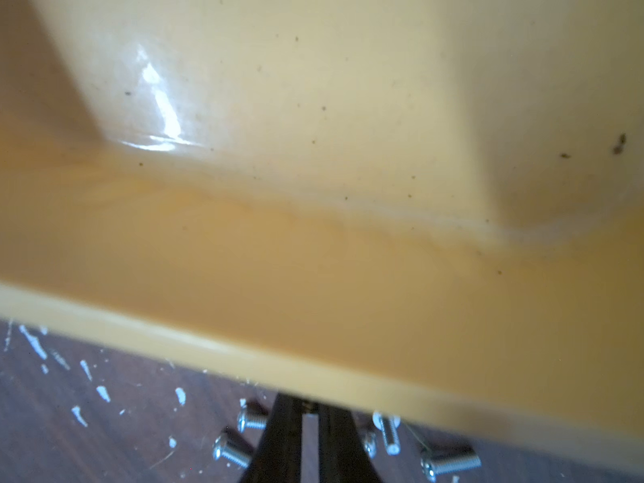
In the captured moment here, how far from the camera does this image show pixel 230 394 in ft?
0.392

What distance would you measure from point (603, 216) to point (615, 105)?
0.102ft

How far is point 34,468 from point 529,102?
271 millimetres

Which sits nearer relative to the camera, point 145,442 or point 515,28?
point 515,28

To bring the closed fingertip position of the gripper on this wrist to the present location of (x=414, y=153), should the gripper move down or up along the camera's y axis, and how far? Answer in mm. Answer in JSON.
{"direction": "up", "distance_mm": 76}

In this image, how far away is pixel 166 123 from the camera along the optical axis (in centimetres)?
8.9

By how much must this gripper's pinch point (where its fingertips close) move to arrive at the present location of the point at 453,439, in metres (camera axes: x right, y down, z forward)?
(0.062, 0.030, 0.026)

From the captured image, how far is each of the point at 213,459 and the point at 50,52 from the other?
0.168 meters

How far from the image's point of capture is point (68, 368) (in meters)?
0.120

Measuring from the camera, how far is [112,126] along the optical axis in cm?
9.0

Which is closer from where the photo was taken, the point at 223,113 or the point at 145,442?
the point at 223,113

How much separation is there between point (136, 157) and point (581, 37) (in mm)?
142

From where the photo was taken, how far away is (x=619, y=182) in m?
0.091

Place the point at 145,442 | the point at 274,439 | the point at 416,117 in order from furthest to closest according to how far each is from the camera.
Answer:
1. the point at 145,442
2. the point at 416,117
3. the point at 274,439

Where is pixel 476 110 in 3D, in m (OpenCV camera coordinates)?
(0.047, -0.038, 0.087)

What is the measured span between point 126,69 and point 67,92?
23 millimetres

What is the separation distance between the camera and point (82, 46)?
0.083m

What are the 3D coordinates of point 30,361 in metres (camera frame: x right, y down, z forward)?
(-0.138, 0.053, 0.120)

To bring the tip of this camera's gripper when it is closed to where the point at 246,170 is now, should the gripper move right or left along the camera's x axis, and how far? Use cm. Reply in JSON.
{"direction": "left", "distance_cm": 2.1}

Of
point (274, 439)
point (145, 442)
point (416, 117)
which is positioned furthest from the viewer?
point (145, 442)

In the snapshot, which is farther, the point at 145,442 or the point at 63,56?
the point at 145,442

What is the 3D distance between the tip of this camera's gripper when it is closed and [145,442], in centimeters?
9.8

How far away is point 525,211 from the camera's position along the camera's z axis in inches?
3.74

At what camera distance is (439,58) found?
0.083m

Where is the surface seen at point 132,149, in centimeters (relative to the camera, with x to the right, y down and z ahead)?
(-6.8, -3.1, 9.2)

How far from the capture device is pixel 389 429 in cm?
12.0

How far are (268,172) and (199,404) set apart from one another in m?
0.103
